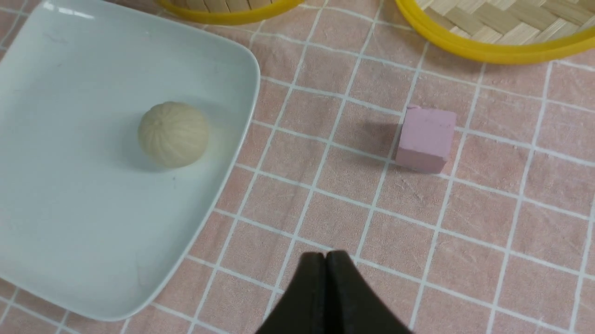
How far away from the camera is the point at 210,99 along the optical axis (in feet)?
1.17

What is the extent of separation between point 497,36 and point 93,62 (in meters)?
0.34

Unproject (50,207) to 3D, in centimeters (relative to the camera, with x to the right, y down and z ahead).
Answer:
(-20.7, 2.6, 34.3)

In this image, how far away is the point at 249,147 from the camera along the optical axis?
1.127ft

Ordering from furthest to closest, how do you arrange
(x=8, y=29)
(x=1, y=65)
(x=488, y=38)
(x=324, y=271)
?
(x=8, y=29), (x=1, y=65), (x=488, y=38), (x=324, y=271)

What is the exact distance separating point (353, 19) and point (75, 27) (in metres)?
0.25

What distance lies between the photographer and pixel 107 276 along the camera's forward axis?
0.32 meters

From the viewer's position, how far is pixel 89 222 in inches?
13.16

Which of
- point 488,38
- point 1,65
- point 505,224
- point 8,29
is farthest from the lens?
point 8,29

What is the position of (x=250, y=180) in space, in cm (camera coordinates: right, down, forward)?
(-4.4, 0.5, 33.4)

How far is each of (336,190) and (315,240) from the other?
0.135 ft

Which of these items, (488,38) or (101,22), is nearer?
(488,38)

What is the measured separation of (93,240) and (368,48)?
0.889ft

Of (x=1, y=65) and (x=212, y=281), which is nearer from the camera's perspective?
(x=212, y=281)

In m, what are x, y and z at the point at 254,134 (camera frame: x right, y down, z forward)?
(-0.042, -0.033, 0.346)

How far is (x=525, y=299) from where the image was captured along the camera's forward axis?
0.924 feet

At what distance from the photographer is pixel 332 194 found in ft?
1.05

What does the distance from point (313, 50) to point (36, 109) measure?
0.25m

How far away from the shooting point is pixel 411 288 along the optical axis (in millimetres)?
293

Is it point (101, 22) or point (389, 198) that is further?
point (101, 22)

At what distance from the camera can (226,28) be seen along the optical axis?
381mm

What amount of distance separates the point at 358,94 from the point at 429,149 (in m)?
0.09

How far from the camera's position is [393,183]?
31.8cm
